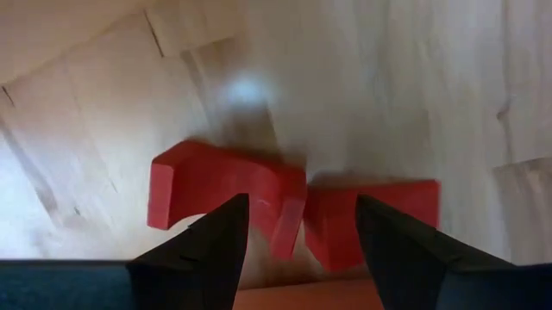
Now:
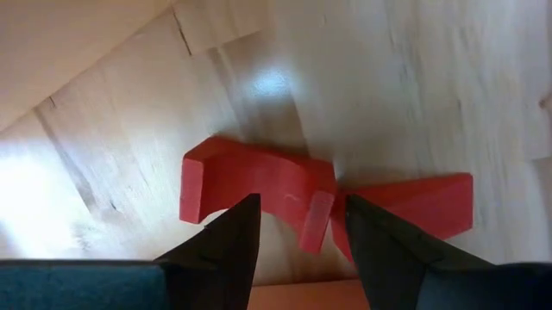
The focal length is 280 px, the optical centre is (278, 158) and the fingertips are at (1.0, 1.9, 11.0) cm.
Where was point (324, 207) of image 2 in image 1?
[296, 211]
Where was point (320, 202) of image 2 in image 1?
[291, 207]
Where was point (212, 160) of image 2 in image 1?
[183, 165]
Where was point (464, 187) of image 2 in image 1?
[431, 193]
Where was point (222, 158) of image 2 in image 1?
[194, 162]
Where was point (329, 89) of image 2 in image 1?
[302, 96]
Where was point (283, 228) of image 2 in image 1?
[255, 233]
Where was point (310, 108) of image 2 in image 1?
[281, 113]
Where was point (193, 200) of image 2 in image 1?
[162, 205]
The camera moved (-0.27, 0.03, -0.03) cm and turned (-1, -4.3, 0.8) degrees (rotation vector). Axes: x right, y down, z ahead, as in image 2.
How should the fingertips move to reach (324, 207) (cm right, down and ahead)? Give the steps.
In image 1: (296, 211)
Lens distortion: small
Without the rotation = (296, 211) rotated by (1, 4.3, -0.8) degrees = (318, 206)
Shift in x = 318 - 324 = -6 px, too small to triangulate
Estimated depth ~ 10.2 cm
Right of the camera = (x - centre x) * depth / focal length = (324 - 278) * 10.2 / 280 = 1.7 cm
Down from the camera = (y - centre y) * depth / focal length = (207 - 158) * 10.2 / 280 = 1.8 cm
From the fingertips = (right, down, depth) - fingertips = (1.7, 1.8, 10.2) - (1.0, 1.9, 11.0) = (0.7, -0.1, -0.8) cm
Between the fingers? yes
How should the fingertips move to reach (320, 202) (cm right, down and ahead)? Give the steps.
In image 1: (291, 207)
Lens distortion: small
Without the rotation = (291, 207) rotated by (1, 4.3, -0.8) degrees = (313, 202)
Shift in x = 313 - 320 = -7 px, too small to triangulate
Estimated depth ~ 10.2 cm
Right of the camera = (x - centre x) * depth / focal length = (320 - 278) * 10.2 / 280 = 1.5 cm
Down from the camera = (y - centre y) * depth / focal length = (202 - 158) * 10.2 / 280 = 1.6 cm
From the fingertips = (right, down, depth) - fingertips = (1.5, 1.6, 10.2) - (1.0, 1.9, 11.0) = (0.5, -0.3, -0.8) cm
Between the fingers? yes
